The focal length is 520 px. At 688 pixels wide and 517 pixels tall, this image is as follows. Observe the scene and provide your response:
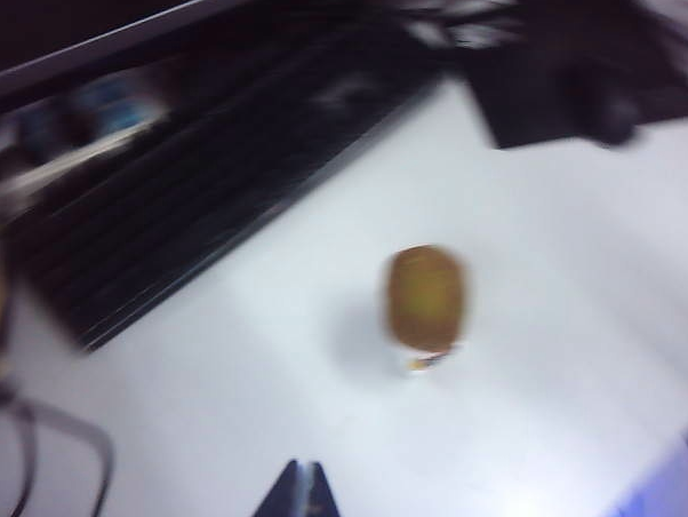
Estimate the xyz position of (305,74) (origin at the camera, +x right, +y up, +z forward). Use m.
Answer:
(-0.037, 0.177, 0.503)

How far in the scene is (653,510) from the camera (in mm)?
344

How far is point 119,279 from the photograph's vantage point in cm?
39.8

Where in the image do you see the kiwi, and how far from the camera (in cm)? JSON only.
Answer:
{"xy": [425, 299], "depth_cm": 31.2}

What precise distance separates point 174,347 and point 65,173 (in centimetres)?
18.1

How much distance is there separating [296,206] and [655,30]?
488 mm

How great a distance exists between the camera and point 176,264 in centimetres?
41.3

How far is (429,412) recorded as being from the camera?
0.380m

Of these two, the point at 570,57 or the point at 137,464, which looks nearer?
the point at 137,464

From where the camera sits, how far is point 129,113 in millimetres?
493

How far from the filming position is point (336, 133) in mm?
473

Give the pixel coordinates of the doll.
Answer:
[428,357]

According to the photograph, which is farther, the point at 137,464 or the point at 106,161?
the point at 106,161

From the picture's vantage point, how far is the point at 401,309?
31.7 centimetres

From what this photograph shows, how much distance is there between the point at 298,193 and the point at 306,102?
90 mm

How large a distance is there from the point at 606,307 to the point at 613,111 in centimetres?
20.4

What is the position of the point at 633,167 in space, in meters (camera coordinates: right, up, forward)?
(0.283, 0.089, 0.504)

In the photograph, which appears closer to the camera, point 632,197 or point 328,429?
point 328,429

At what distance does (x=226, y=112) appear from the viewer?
47.5 centimetres
